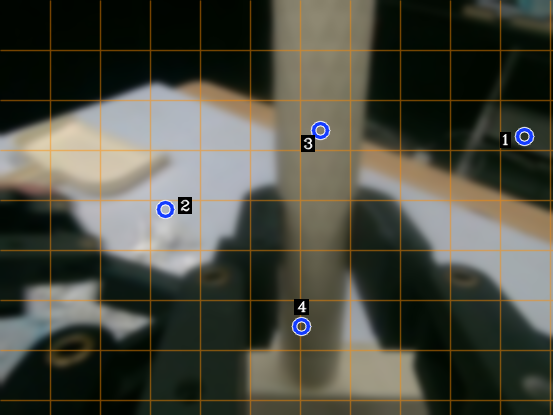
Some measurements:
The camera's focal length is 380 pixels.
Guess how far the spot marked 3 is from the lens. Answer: 87 mm
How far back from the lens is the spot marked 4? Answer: 112 mm
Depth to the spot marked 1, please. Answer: 1470 mm
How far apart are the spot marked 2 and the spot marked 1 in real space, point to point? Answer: 1571 mm
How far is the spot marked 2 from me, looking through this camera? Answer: 393 mm
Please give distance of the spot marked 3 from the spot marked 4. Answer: 59 mm
